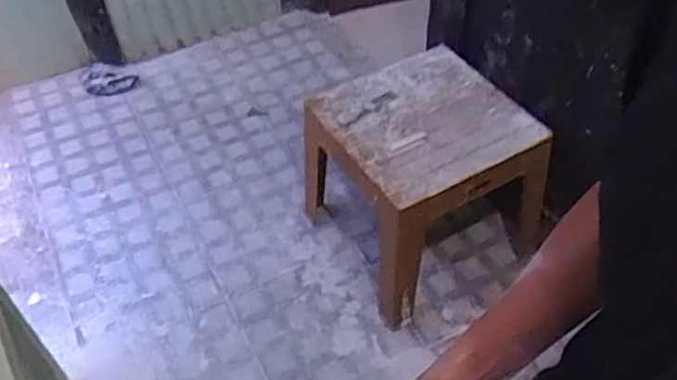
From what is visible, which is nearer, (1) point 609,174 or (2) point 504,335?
(2) point 504,335

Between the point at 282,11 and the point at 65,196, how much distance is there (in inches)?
43.97

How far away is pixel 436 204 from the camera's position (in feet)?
4.81

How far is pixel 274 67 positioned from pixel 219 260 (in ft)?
2.79

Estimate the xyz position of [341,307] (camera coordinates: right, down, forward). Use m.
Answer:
(0.009, 0.319, 1.793)

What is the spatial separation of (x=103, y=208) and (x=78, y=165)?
0.22 m

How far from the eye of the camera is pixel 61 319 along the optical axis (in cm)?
176.8

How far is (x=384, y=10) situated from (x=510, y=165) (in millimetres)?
1437

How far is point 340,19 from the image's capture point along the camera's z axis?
2.72 meters

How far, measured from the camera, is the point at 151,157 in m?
2.19

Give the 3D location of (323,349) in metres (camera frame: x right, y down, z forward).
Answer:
(-0.039, 0.412, 1.699)

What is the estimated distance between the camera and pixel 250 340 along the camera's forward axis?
1.72 m

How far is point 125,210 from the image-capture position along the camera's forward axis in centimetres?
203.6

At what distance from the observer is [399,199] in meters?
1.42

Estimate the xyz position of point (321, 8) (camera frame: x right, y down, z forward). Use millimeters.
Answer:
(-71, -745, 2711)

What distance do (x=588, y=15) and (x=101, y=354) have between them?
1418 mm

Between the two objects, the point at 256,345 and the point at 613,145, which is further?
the point at 256,345

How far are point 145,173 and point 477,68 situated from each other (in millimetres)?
1106

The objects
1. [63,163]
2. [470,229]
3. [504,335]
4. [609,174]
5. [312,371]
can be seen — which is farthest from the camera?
[63,163]

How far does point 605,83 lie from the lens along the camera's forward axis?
4.583ft

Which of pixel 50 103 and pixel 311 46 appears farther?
pixel 311 46

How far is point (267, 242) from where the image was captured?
6.463 ft

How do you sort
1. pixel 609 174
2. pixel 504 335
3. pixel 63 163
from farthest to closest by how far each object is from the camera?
pixel 63 163, pixel 609 174, pixel 504 335
